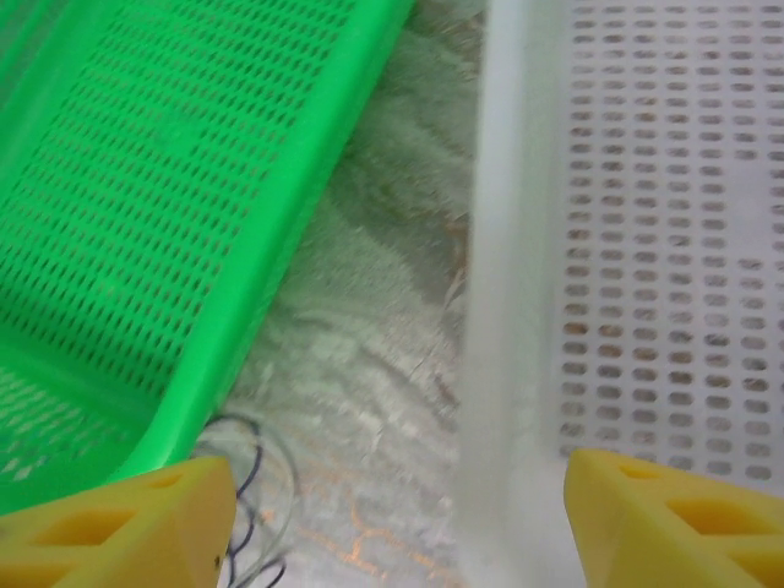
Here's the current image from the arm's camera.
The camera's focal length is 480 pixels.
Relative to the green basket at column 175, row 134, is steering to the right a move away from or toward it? away from
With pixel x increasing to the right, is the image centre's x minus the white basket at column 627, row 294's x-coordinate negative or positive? negative
